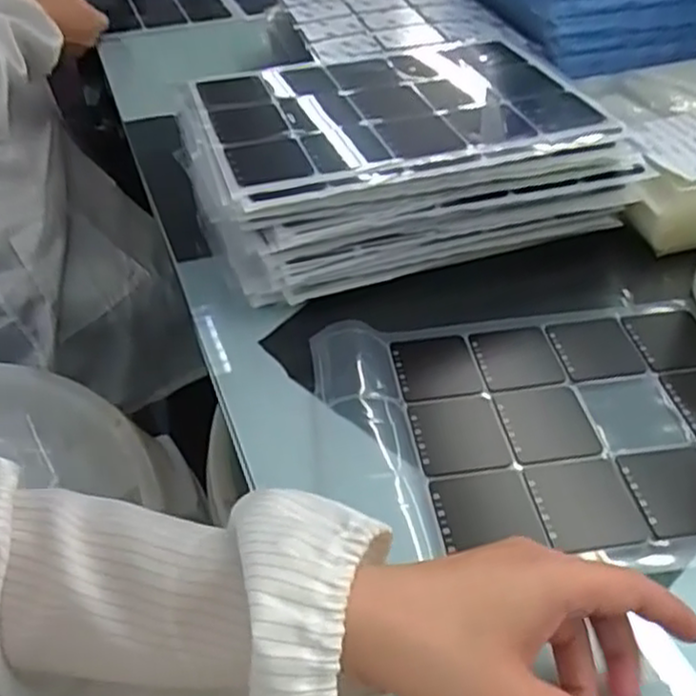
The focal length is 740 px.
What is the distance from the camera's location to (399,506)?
376 millimetres

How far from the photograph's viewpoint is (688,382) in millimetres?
452

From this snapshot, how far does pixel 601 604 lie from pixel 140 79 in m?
0.901

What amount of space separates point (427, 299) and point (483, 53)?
219 millimetres

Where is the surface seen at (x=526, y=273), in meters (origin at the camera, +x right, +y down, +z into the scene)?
(0.138, -0.057, 0.573)

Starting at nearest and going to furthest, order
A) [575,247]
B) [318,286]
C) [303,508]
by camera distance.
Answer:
[303,508] < [318,286] < [575,247]

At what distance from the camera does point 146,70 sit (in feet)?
3.177

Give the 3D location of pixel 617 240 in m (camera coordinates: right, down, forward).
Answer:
(0.206, -0.081, 0.567)

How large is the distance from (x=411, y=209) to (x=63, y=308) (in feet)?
1.960

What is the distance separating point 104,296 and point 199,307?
0.450 metres

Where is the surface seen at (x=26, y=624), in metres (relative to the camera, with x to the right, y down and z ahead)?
(-0.136, 0.117, 0.308)

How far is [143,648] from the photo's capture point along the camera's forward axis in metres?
0.286

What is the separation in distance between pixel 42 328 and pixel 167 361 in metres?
0.164

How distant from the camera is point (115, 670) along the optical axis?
307 millimetres

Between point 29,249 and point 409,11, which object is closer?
point 409,11

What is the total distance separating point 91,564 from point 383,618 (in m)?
0.127

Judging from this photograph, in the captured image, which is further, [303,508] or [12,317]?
[12,317]

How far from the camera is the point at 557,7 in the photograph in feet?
2.105

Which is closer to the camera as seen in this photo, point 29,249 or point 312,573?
point 312,573

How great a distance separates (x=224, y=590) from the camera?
27.7 cm

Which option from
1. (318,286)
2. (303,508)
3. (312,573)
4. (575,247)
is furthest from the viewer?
(575,247)

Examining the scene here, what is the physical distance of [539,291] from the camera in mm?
586

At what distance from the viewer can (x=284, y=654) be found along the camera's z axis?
239mm
